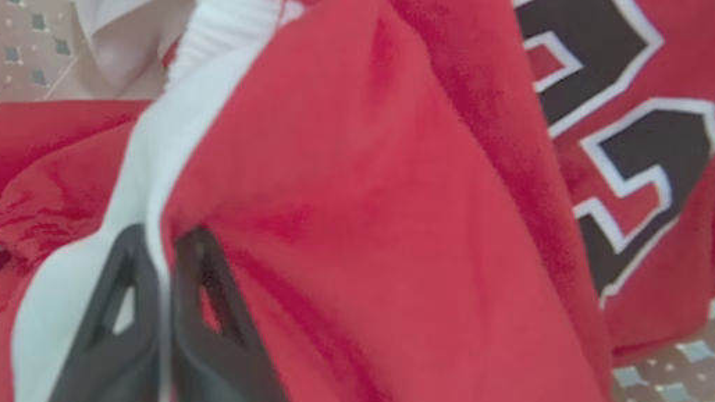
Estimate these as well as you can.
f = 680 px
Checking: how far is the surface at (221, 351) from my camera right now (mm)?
78 mm.

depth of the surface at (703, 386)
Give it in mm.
195 mm.

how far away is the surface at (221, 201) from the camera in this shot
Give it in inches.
4 in.

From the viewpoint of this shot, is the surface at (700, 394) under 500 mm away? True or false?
True.

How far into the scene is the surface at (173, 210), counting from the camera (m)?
0.10 m.

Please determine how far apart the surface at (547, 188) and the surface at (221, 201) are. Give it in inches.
3 in.

